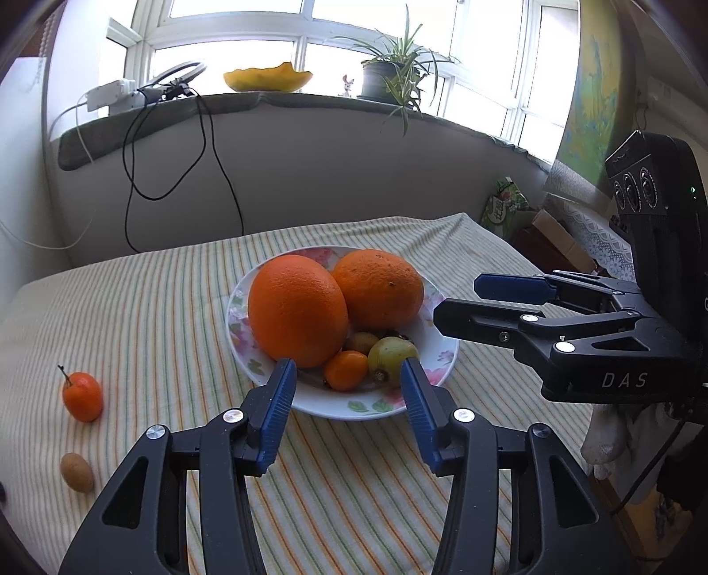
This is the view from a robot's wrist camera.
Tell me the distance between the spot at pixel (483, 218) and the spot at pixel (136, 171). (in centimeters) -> As the crow flies, the spot at pixel (483, 218) to the spot at pixel (136, 171) is 96 centimeters.
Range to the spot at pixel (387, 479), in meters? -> In this image, the depth of the spot at pixel (387, 479) is roughly 0.13 meters.
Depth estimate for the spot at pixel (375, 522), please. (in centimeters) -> Seen from the camera, the spot at pixel (375, 522) lies at a depth of 11 centimeters.
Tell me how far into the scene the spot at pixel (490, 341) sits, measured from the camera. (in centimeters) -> From where the picture was taken, the spot at pixel (490, 341) is about 10 centimeters away.
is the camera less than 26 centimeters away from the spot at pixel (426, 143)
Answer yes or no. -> no
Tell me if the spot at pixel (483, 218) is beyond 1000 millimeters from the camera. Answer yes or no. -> no
